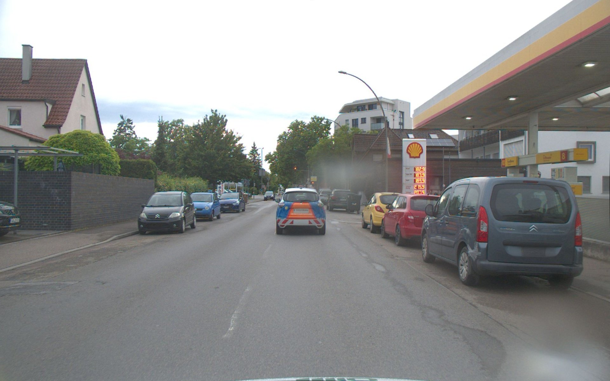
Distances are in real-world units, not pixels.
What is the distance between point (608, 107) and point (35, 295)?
2474cm

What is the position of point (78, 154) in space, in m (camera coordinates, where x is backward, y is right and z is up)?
(-19.04, -8.60, 1.15)

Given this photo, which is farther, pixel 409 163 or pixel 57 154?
pixel 409 163

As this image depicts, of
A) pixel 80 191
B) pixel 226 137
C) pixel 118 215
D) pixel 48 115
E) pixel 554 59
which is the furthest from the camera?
pixel 226 137

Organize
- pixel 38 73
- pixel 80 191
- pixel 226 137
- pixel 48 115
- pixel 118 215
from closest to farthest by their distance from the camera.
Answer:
pixel 80 191 → pixel 118 215 → pixel 48 115 → pixel 38 73 → pixel 226 137

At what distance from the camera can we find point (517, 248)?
26.2 ft

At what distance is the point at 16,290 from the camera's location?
329 inches

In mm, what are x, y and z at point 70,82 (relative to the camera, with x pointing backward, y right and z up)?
(-37385, -17472, 7308)

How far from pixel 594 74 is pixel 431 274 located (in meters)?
11.9

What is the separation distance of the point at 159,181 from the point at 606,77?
74.4ft

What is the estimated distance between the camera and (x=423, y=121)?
2773 centimetres

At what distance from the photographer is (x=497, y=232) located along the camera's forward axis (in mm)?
8002

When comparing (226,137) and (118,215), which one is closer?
(118,215)

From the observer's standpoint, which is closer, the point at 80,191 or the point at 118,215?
the point at 80,191

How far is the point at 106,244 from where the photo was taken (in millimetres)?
15429

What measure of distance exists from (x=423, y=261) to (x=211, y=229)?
38.4 feet

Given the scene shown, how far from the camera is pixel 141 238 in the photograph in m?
17.4

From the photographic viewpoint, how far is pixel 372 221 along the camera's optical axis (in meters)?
19.0

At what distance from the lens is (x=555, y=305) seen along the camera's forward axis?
23.4 ft

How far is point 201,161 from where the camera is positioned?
1957 inches

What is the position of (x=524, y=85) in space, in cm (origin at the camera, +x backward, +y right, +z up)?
(-1897, 791, 360)

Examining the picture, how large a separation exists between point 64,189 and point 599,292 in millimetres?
16378

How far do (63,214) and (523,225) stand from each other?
51.2 feet
